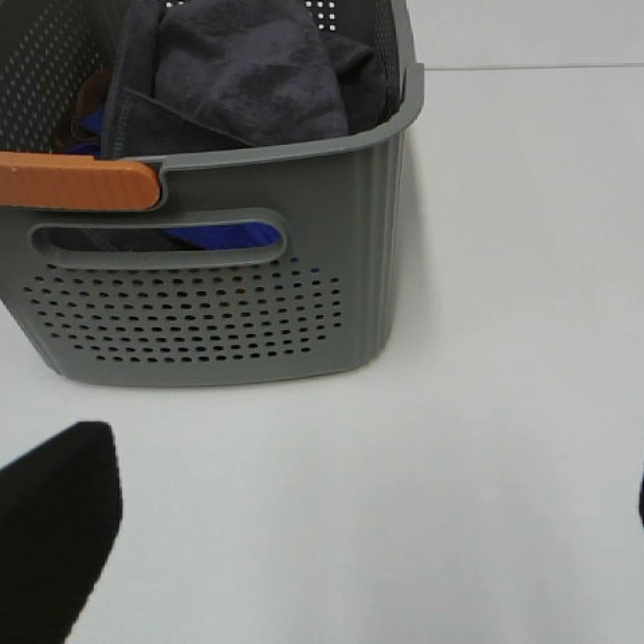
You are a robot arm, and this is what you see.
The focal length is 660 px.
How far off is the grey basket seen at (x=212, y=309) from the hand's fingertips in mm? Digits only.
262
How far off is the towel seen at (x=244, y=74) from the hand's fingertips in mm? Digits only.
425
